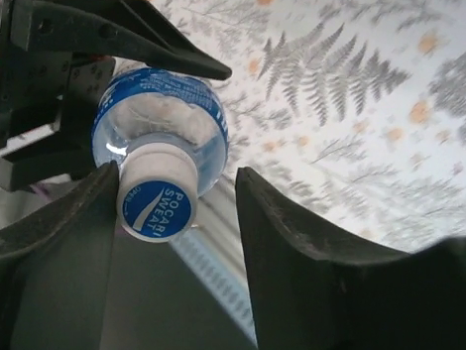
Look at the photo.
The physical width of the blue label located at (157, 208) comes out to 1 inch.
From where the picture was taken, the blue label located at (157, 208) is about 5 inches away.
